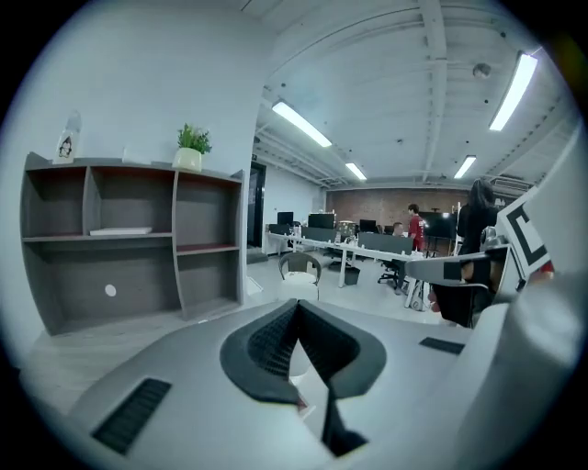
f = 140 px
Operator: Depth check: which is nearer the camera, pixel (323, 288) or pixel (372, 196)?
Robot: pixel (323, 288)
Operator: How far off is pixel (345, 119) from pixel (346, 284)? I need it in m. Digits only.
Robot: 2.89
Operator: Please tell me the depth of pixel (316, 184) as seen from the camera. I need it in m. Digits only.
Robot: 5.19
Operator: Taking pixel (345, 119) as the reference, how far behind it is pixel (297, 179) in depth? I need it in m. Digits only.
Robot: 2.60
Operator: How far is pixel (297, 179) away from pixel (324, 223)? I need it in m. Digits only.
Robot: 2.54
